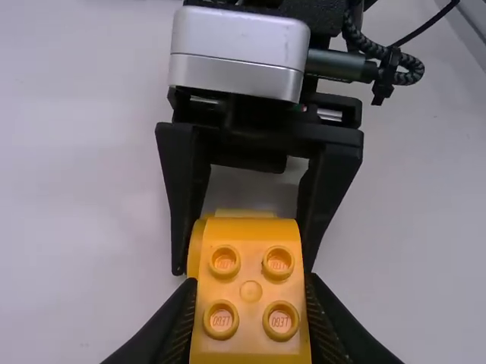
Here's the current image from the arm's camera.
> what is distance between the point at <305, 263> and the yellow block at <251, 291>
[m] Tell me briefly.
Around 0.070 metres, point to point.
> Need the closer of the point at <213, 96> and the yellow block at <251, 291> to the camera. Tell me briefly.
The nearer one is the yellow block at <251, 291>.
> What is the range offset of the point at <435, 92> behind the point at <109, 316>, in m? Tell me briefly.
Just about 0.133 metres.
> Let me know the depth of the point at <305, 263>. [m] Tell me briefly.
0.150 metres from the camera.
